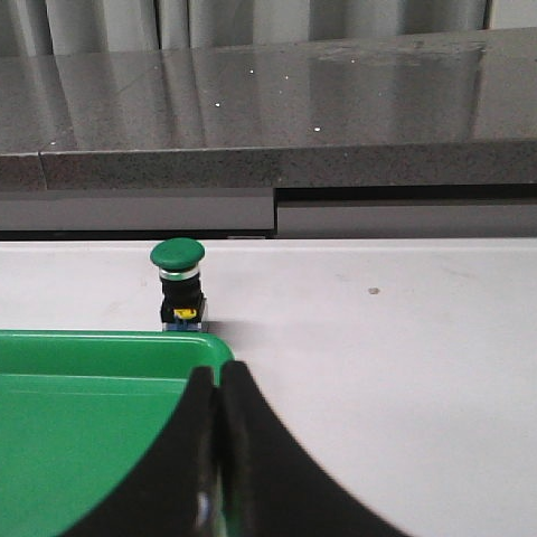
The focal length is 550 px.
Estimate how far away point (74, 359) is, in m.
0.392
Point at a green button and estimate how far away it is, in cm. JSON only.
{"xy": [178, 254], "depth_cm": 38.3}
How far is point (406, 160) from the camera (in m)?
0.491
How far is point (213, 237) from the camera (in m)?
0.575
